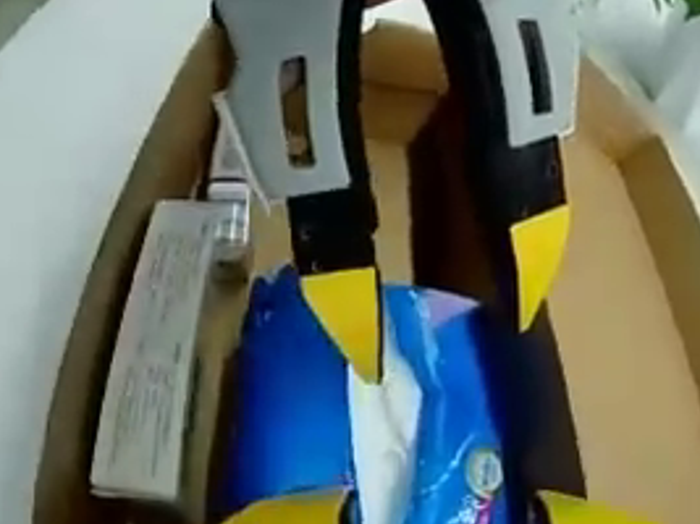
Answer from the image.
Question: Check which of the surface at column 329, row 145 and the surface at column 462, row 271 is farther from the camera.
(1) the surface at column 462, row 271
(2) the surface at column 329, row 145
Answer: 1

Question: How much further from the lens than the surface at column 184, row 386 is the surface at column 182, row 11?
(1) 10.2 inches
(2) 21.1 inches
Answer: 1

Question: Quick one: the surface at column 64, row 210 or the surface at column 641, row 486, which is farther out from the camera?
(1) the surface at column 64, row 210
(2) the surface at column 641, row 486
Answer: 1

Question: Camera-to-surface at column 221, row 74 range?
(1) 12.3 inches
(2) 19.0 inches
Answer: 1

